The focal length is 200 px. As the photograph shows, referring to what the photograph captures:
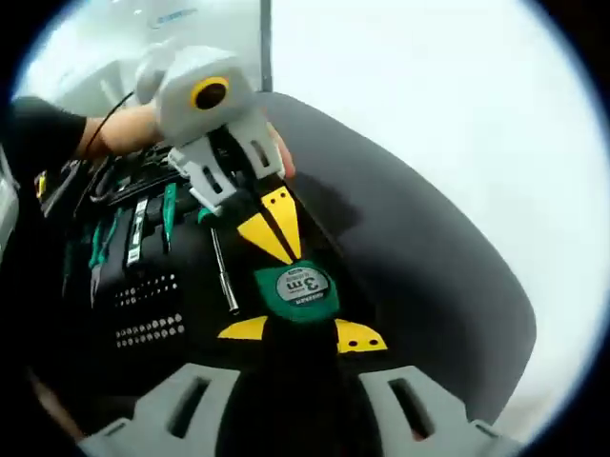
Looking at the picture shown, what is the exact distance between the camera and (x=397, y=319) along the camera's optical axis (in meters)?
0.13

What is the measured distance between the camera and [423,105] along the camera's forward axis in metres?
0.25

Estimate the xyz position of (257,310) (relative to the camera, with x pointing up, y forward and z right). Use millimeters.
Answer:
(-56, 125, -31)

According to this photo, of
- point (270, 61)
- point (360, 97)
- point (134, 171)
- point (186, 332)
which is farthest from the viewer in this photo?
point (270, 61)

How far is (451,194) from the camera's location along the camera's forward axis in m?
0.27

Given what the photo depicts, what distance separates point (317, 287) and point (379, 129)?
1.250 ft

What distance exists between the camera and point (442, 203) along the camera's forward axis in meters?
0.25

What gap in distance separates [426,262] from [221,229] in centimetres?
20.1

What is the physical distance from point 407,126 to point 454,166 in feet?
0.39

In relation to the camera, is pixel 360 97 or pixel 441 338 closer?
pixel 441 338

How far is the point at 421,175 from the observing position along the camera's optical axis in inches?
12.12

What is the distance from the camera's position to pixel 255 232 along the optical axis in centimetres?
14.3

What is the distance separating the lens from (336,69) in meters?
0.40

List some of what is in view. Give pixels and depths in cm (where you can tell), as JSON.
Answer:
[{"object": "tape measure", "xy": [300, 287], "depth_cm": 13.3}, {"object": "toolbox", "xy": [133, 287]}]

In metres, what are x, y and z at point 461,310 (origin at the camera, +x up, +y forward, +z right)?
(-0.079, 0.135, 0.149)

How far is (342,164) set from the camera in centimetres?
29.3

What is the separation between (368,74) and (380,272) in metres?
0.41

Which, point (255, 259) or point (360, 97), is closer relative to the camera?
point (255, 259)
